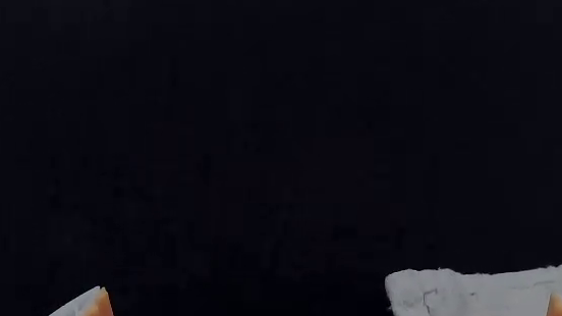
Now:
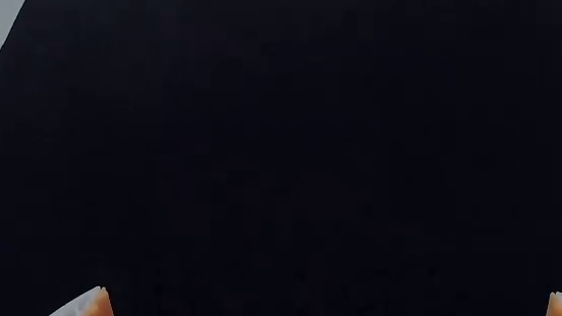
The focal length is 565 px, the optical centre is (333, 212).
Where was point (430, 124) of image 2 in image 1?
[400, 76]
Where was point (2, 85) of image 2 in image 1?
out of view
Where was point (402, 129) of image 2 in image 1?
[371, 79]
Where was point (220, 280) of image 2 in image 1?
[180, 234]
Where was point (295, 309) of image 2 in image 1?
[261, 268]
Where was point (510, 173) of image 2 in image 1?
[482, 134]
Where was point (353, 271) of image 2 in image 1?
[322, 229]
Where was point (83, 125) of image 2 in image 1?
[36, 61]
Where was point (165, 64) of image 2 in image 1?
out of view
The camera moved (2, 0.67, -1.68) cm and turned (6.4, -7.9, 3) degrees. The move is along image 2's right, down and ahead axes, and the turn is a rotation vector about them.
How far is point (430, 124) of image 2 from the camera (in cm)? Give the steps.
Same point in image 1: (400, 76)
Lens distortion: small
Without the rotation = (400, 76) rotated by (-6.4, 7.9, -3) degrees = (473, 133)
Parallax in x = 473 - 430 = 43 px
Pixels from centre = 473 - 333 = 140 px
Depth = (focal length · move right - pixels from centre · move ahead) / parallax = (565 · 2 - 140 · (-1.68)) / 43 = (1130 - (-235.2)) / 43 = 1365.2 / 43 = 31.7 cm
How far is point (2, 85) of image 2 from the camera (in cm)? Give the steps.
Same point in image 1: out of view, so can't triangulate
Estimated depth ≈ 34.9 cm
